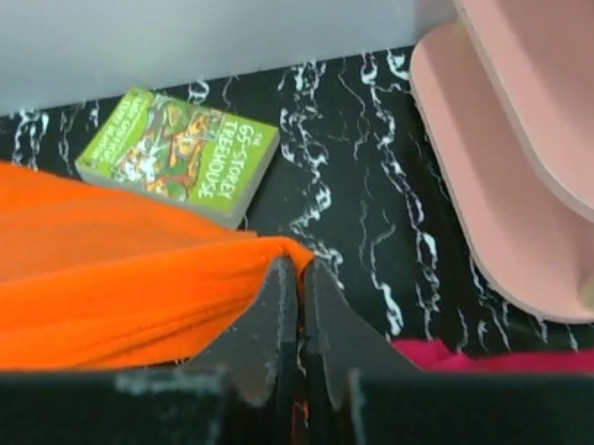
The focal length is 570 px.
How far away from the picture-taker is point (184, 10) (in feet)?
2.08

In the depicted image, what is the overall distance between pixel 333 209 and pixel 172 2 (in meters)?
0.29

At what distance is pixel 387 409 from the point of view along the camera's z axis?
0.03 meters

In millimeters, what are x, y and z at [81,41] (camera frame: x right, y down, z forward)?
(-248, -208, 649)

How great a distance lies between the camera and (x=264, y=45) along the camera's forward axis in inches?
27.46

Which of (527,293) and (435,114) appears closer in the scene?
(527,293)

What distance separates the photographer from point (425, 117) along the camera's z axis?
25.28 inches

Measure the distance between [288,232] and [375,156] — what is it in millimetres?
137

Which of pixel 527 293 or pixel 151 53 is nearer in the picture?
pixel 527 293

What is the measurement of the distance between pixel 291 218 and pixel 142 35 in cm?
27.4

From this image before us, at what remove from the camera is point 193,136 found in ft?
2.15

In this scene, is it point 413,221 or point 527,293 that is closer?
point 527,293

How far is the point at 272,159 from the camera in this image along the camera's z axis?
664mm

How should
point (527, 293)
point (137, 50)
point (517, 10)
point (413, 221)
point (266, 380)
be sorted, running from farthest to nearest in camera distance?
point (137, 50) → point (413, 221) → point (527, 293) → point (517, 10) → point (266, 380)

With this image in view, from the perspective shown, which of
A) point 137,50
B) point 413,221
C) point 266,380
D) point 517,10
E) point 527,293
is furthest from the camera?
point 137,50

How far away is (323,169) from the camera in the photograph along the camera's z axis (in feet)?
2.14

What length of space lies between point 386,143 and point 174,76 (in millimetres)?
281

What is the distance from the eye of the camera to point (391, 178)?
640 millimetres

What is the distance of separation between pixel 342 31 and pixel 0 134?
44.5cm

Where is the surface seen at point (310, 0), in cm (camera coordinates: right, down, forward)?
(1.5, -25.6, 64.7)

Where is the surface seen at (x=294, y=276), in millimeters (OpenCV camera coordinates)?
(-1, 12, 131)

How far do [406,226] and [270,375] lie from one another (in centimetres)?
54.8

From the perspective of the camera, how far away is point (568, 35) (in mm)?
464
